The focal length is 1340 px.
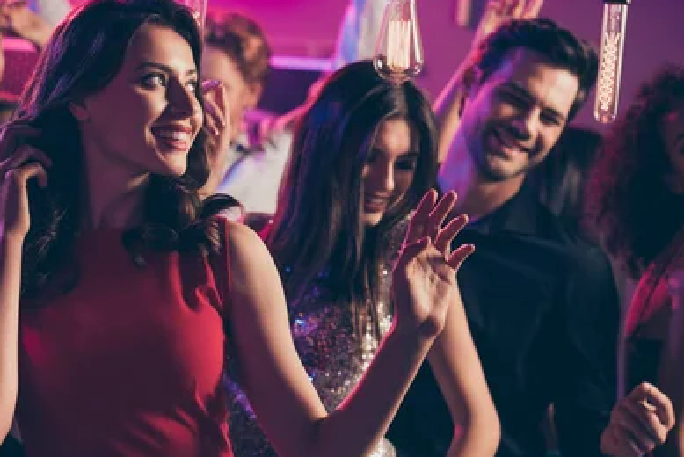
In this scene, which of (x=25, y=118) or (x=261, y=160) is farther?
(x=261, y=160)

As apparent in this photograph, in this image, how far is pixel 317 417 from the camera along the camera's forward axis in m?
1.85

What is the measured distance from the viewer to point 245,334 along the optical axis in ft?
6.31

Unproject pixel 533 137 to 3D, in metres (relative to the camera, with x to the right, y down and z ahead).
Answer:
(0.42, -0.20, 2.95)

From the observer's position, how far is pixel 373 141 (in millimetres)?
2552

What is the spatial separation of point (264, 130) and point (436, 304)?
2548 mm

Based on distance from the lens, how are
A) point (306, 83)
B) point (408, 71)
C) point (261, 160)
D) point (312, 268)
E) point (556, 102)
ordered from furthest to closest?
point (306, 83) > point (261, 160) > point (556, 102) > point (312, 268) > point (408, 71)

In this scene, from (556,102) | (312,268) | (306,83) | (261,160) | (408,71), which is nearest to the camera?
(408,71)

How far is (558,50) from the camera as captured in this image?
301 centimetres

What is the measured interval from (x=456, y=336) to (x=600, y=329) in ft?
2.01

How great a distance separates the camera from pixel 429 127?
8.52 feet

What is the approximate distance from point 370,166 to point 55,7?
2038mm

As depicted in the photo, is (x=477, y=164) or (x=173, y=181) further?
(x=477, y=164)

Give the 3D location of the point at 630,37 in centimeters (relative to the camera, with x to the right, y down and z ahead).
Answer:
(98, -65, 456)

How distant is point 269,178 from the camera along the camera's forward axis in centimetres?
410

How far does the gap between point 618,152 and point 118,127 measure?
1.56 meters

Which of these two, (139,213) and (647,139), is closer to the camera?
(139,213)

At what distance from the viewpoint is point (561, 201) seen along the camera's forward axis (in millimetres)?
3324

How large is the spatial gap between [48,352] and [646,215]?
5.53 ft

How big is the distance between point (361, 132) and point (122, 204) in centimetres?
67

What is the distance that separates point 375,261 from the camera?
99.8 inches

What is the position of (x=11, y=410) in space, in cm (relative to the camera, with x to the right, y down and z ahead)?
(-44, 24, 181)

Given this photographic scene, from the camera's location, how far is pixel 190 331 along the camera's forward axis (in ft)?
6.20
